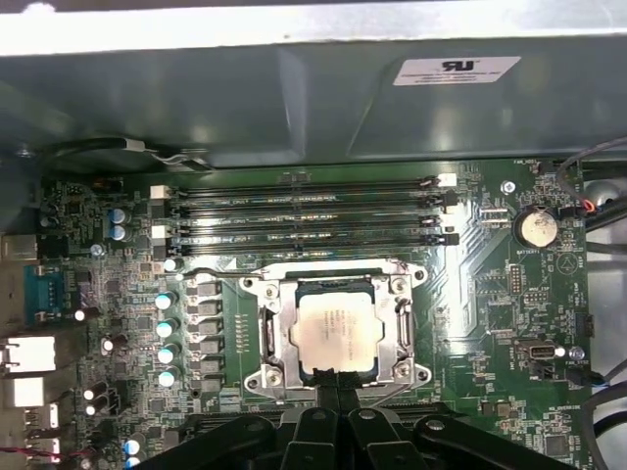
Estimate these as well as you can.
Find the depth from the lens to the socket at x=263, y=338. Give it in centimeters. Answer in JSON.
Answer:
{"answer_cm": 21.0}
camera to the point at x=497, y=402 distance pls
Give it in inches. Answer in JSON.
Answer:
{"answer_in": 8.6}
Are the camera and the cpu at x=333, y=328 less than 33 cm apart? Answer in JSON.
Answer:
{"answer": true}
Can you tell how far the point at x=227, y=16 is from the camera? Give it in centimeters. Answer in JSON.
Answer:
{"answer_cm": 6.6}
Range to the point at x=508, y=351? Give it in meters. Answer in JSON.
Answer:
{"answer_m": 0.218}
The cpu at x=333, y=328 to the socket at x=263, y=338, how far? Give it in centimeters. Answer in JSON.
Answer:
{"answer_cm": 3.9}
